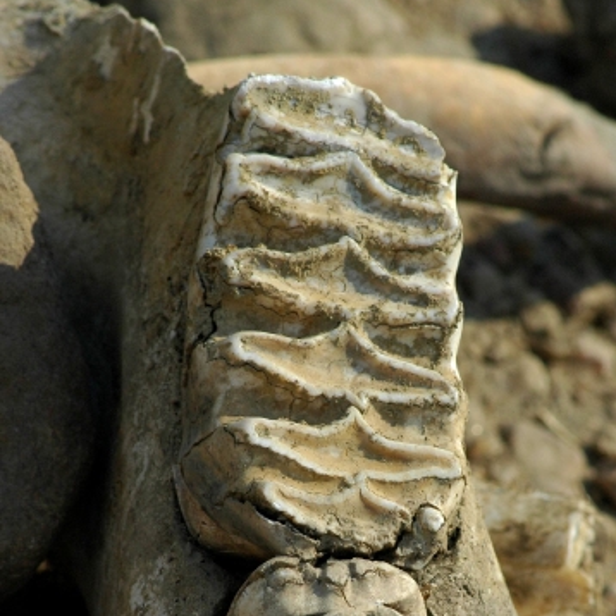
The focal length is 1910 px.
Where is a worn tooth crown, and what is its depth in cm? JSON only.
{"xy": [322, 327], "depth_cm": 49.0}
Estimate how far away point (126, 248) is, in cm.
55.0
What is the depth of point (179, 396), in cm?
50.8
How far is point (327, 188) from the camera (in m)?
0.501
